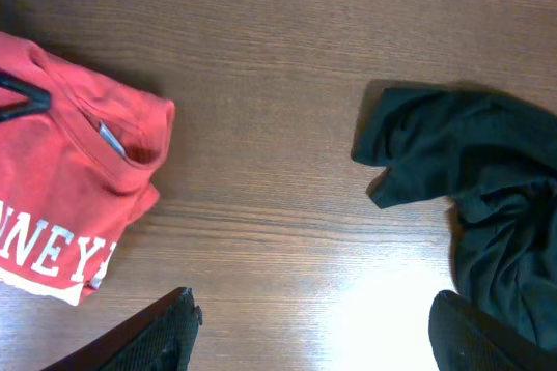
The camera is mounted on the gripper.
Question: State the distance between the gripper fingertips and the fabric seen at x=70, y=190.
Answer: Straight-line range from the fingertips to the fabric seen at x=70, y=190: 279 millimeters.

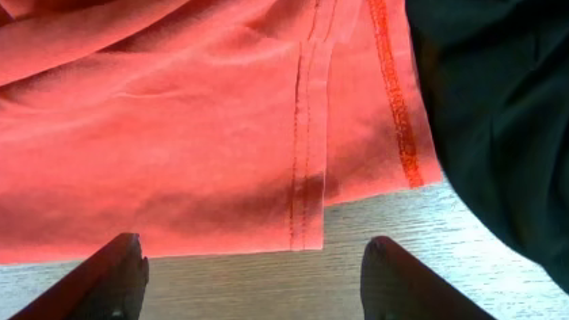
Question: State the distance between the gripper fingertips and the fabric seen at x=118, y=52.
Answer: Straight-line range from the fingertips to the fabric seen at x=118, y=52: 107 millimeters.

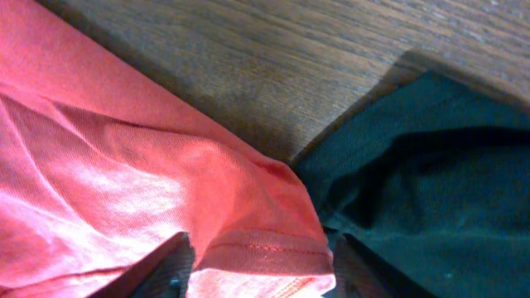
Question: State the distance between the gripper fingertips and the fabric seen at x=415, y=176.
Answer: Straight-line range from the fingertips to the fabric seen at x=415, y=176: 74 millimeters.

